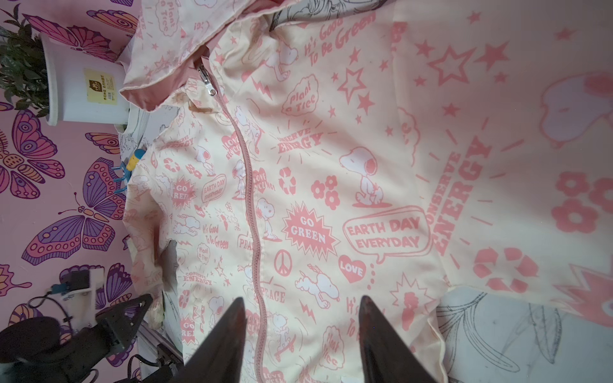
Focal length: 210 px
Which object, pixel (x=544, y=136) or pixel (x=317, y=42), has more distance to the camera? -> Pixel (x=317, y=42)
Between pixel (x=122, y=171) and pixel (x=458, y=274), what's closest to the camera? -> Pixel (x=458, y=274)
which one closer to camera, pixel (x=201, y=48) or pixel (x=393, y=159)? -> Pixel (x=393, y=159)
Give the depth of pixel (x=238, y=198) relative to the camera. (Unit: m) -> Roughly 0.307 m
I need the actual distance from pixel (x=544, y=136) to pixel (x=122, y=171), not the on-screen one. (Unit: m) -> Roughly 0.937 m
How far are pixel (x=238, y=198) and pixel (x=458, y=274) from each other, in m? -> Roughly 0.258 m
